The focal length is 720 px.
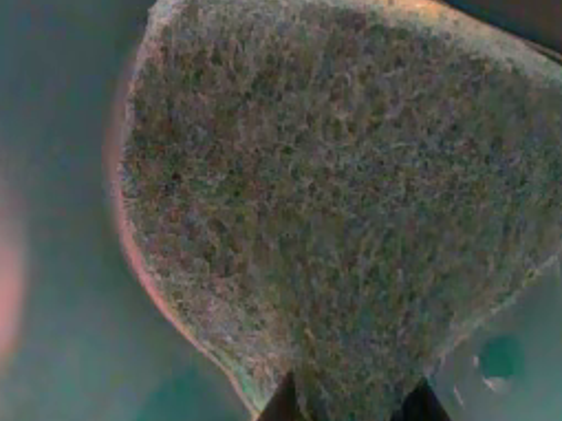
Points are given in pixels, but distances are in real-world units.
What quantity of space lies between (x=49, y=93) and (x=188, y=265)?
0.034 meters

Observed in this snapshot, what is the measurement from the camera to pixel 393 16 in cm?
7.6

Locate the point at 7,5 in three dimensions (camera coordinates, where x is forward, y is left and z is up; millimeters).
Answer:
(100, 37, 28)

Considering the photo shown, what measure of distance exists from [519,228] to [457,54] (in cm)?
2.2

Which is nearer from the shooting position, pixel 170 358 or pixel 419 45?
pixel 419 45

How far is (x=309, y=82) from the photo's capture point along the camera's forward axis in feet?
0.259

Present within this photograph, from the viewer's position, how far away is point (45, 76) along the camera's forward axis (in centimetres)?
10.3

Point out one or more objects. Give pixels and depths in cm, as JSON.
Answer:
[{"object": "sponge", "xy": [371, 177], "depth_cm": 8.0}]

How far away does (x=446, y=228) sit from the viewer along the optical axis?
0.081 m

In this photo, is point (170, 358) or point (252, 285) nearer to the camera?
point (252, 285)

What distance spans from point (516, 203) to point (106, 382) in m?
0.069

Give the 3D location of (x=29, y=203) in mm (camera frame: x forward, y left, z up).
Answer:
(109, 36, 1)

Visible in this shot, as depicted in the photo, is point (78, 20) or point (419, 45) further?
point (78, 20)

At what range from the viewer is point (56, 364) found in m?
0.116

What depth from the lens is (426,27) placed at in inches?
3.00

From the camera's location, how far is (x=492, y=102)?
3.04 inches

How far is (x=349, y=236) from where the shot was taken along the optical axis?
0.268 ft
